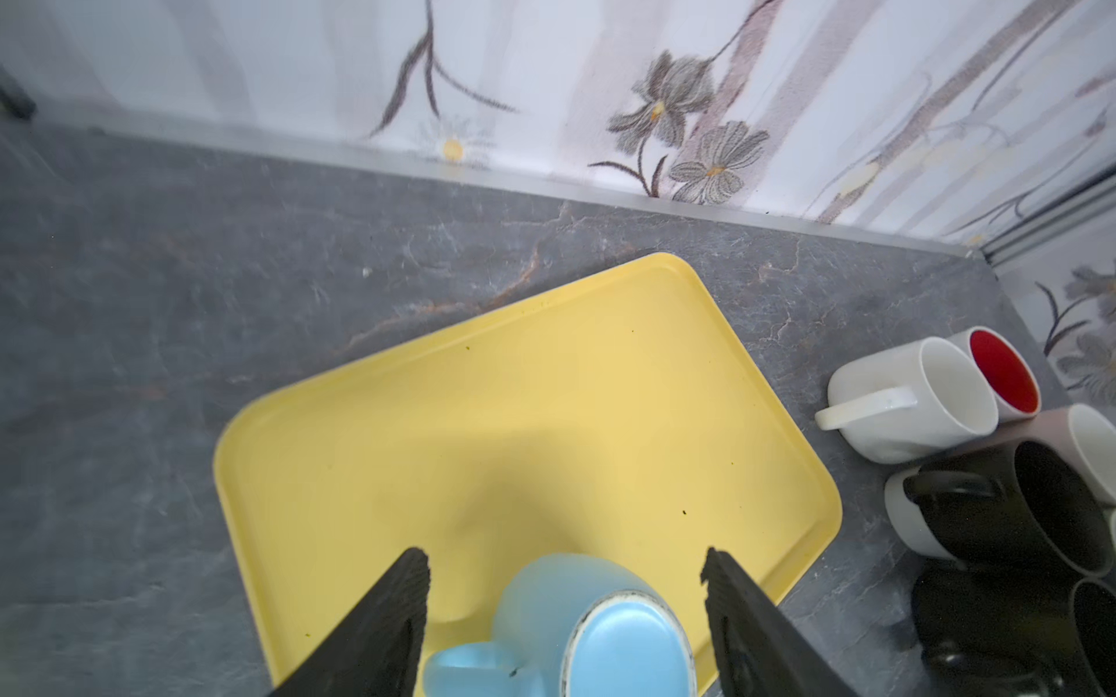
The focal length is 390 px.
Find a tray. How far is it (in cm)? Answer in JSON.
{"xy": [583, 422], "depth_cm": 29.4}
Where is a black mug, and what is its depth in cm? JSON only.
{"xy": [1001, 506], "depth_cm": 27.5}
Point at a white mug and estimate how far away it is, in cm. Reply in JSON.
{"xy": [912, 398], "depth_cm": 31.0}
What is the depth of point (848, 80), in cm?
37.7
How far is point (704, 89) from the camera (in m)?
0.362
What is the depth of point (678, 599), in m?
0.265
